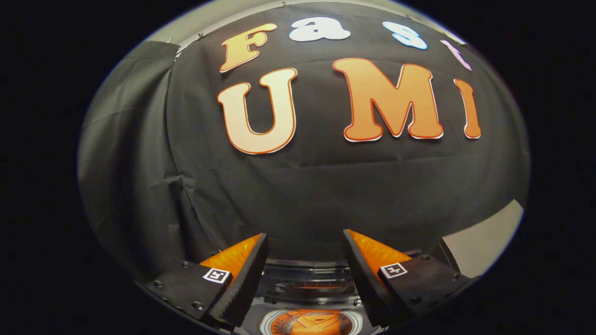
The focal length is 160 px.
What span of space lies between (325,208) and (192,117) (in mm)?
727

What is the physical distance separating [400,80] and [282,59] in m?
0.402

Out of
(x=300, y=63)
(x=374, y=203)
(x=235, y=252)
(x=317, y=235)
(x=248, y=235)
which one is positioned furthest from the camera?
(x=248, y=235)

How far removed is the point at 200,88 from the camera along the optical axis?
0.527m

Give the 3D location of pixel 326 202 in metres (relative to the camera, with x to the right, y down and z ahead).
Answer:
(0.103, 0.145, 0.543)

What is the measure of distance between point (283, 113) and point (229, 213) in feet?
1.910

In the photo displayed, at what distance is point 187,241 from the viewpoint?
54.3 cm

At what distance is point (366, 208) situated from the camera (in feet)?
1.679

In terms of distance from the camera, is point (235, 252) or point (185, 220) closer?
point (235, 252)

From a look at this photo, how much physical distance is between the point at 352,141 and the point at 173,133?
2.406ft

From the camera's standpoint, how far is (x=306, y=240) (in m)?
0.625

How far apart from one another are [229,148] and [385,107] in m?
0.582

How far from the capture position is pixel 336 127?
1.491 feet

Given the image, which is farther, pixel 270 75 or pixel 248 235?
pixel 248 235

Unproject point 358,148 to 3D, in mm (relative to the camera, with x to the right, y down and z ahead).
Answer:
(186, -67, 458)

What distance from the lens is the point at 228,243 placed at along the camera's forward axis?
27.29 inches

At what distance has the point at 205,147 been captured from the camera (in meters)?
0.601

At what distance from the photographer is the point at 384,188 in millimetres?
474

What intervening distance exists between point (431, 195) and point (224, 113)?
88.7 cm

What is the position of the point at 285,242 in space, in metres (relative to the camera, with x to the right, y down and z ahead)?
(-0.063, 0.407, 0.664)

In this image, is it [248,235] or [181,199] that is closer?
[181,199]

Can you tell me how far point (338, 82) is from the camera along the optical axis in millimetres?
405

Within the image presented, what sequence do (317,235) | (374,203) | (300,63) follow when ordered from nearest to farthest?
(300,63)
(374,203)
(317,235)
